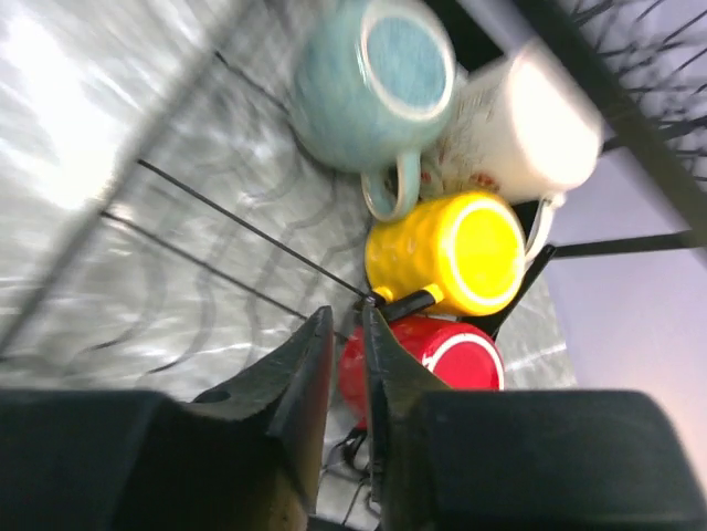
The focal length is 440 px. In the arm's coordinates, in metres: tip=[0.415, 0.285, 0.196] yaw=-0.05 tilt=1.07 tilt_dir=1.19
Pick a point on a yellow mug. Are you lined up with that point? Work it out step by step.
Yellow mug: at (453, 252)
Where the gripper would land if lowered vertically: (223, 313)
Offset right in the image ≈ 0.115 m
Offset up in the image ≈ 0.038 m
Image right, in the arm's axes = (cos(yaw), sin(yaw)) = (cos(-0.05), sin(-0.05)) = (0.999, -0.050)
Image up, in the arm's axes = (-sin(yaw), cos(yaw)) = (0.050, 0.999)
Move = offset right × image right + offset up × image up = 0.115 × (0.999, -0.050) + 0.038 × (0.050, 0.999) = (0.117, 0.032) m
Goal = tip + move = (0.415, 0.285) + (0.117, 0.032) = (0.532, 0.317) m
Distance to move = √(0.117² + 0.032²) = 0.121 m
Lined up (within 0.02 m)? 0.121 ≥ 0.02, so no
